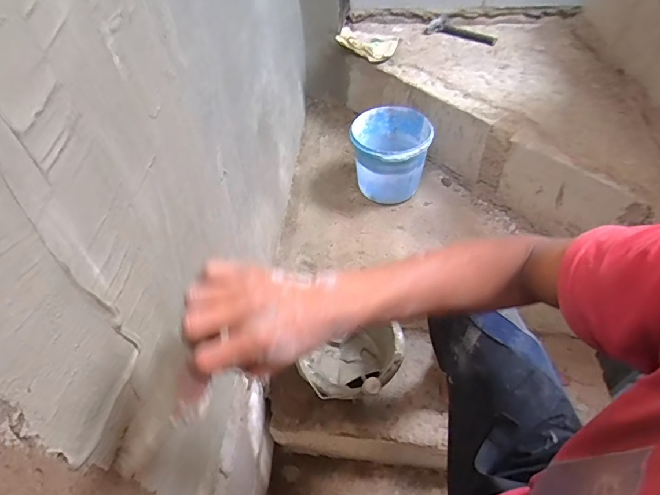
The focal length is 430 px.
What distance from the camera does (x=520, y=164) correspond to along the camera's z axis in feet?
3.409

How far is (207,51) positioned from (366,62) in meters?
0.747

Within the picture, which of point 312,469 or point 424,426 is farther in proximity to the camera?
point 312,469

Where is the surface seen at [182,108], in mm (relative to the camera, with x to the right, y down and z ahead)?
(-191, -179, 557)

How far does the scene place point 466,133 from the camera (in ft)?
3.740

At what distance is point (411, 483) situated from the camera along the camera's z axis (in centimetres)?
117.3

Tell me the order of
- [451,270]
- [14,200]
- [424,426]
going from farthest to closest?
[424,426]
[451,270]
[14,200]

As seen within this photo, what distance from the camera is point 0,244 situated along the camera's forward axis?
292 millimetres

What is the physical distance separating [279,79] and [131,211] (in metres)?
0.841

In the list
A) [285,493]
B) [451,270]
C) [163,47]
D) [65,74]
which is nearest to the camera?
[65,74]

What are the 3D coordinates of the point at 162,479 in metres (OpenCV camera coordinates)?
(-0.214, 0.297, 0.556)

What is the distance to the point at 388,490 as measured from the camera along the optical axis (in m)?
1.169

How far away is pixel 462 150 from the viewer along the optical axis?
1.180m

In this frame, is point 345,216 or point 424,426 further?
point 345,216

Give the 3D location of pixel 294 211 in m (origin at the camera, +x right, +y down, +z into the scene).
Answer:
(-0.100, -0.102, 1.221)

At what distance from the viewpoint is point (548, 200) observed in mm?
1035

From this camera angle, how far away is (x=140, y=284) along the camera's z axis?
18.62 inches

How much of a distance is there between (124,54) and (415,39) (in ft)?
3.744

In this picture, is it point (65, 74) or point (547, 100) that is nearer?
point (65, 74)

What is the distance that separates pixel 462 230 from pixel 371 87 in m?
0.526

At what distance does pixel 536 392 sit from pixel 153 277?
52.3 centimetres

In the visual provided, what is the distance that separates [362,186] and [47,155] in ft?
3.091

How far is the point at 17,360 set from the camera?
12.26 inches
